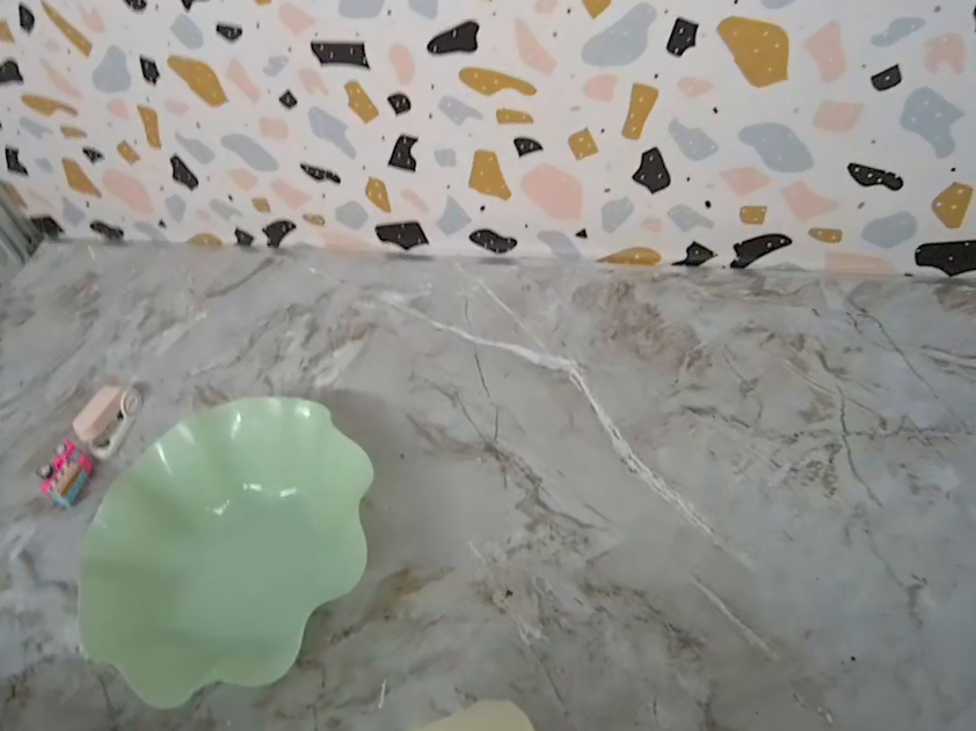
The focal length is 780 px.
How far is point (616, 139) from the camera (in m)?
0.663
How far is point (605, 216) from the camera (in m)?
0.721
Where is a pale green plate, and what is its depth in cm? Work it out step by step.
Pixel: (223, 539)
Edge pixels: (130, 467), (309, 615)
Size in the image = √((309 − 130)² + (615 − 467)²) = 232 px
True size ≈ 18.8 cm
Distance from the camera = focal length × true size ÷ size in the image = 780 × 18.8 ÷ 232 = 63.2 cm
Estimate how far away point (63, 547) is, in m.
0.676
